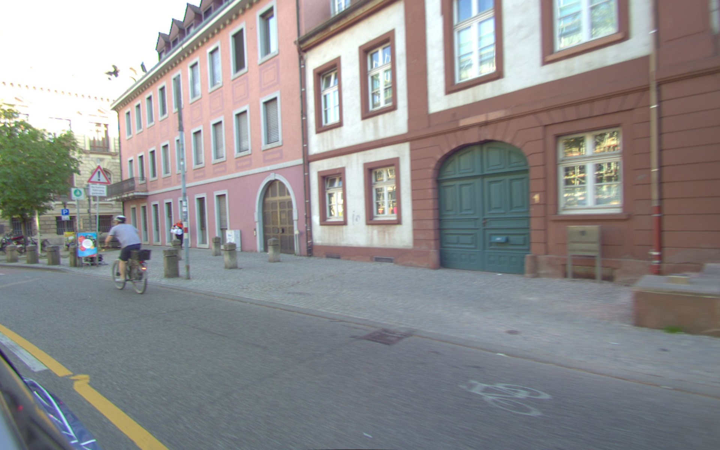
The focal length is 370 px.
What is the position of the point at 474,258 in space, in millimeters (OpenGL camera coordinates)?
(3123, -886, -9717)

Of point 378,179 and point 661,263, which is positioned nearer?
point 661,263

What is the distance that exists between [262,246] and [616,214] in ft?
44.1

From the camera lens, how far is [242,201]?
58.2 feet

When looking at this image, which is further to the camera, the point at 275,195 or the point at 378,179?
the point at 275,195

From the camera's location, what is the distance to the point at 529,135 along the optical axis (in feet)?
27.4

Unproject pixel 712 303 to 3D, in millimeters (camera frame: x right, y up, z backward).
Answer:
(4127, -894, -4309)

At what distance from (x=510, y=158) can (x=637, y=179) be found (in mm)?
2590

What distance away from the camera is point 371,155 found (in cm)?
1187

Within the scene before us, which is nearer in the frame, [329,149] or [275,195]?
[329,149]

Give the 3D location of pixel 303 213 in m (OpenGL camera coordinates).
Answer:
(-1.98, 0.37, -14.57)

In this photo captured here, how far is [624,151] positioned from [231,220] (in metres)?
16.0

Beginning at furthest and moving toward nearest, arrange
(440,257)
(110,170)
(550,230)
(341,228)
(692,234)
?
(110,170)
(341,228)
(440,257)
(550,230)
(692,234)

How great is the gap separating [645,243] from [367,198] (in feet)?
23.6

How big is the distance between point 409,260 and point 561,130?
16.6ft

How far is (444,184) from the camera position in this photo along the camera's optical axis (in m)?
10.3

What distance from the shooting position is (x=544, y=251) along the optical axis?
26.9ft

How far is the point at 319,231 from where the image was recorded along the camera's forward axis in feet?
45.6

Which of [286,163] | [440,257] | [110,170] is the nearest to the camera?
[440,257]

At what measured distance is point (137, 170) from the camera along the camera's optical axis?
27.9 metres

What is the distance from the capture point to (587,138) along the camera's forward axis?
8.15m

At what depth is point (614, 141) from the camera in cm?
784

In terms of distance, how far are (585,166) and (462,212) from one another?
2.93m
